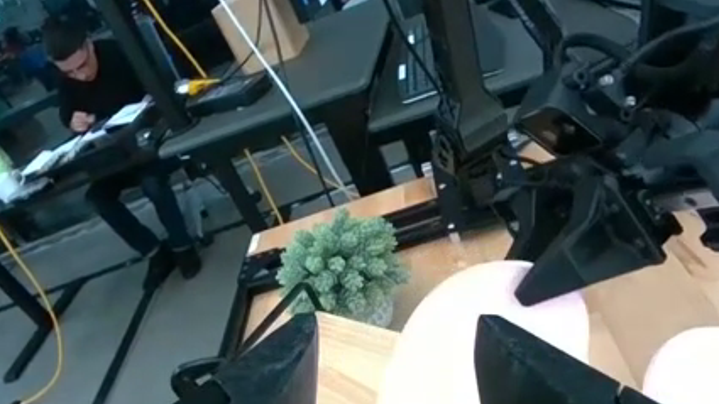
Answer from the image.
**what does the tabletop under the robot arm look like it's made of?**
It looks like light-colored wood.

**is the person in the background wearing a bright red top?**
No, the person's top is black.

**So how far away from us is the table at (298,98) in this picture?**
1.055 meters

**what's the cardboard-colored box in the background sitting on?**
It's on a dark desk.

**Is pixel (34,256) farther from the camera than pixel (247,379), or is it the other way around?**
Pixel (34,256)

